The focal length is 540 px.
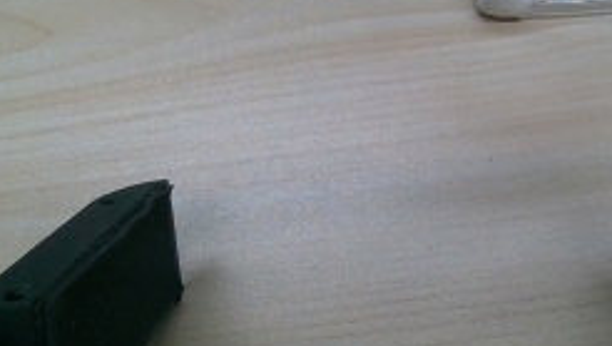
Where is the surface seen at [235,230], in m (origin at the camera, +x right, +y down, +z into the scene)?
(-0.014, 0.012, 0.111)

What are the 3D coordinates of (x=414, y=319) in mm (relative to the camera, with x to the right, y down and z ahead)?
(20, 27, 99)

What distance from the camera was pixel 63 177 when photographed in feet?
0.397

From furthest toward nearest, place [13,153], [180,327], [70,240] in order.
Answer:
[13,153]
[180,327]
[70,240]

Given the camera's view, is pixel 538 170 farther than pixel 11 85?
No

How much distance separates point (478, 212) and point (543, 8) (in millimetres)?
60

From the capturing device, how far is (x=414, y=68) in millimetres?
125

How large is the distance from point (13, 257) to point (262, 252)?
0.050m

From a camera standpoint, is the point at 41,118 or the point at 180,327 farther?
the point at 41,118

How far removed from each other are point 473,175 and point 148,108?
0.074m

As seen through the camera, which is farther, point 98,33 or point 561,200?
point 98,33

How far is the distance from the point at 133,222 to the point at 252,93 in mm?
55

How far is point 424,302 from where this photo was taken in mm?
100

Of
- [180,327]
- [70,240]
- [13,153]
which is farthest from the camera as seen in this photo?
[13,153]

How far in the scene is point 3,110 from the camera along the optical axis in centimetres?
13.1

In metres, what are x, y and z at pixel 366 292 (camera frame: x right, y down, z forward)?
(0.012, 0.023, 0.102)

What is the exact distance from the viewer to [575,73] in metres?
0.120

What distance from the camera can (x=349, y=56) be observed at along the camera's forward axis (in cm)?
12.9

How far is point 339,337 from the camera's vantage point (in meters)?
0.099

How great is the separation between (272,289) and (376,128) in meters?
0.042

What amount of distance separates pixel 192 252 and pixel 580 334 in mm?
76

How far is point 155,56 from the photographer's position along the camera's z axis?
5.28 inches

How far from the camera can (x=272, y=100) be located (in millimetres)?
125
